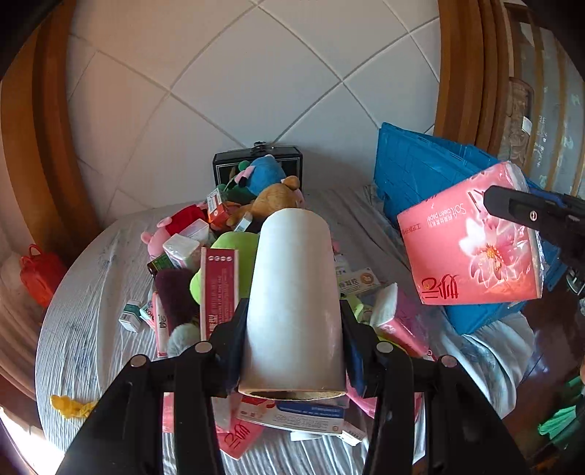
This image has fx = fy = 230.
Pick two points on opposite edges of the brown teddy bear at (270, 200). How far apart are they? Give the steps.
Physical span ≈ 19.0 cm
Opposite edges: (227, 220), (297, 189)
Apparent span = sqrt((297 - 227)^2 + (220 - 189)^2) = 77 px
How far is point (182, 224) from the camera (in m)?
0.570
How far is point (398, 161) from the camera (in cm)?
53.8
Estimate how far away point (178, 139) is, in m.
0.695
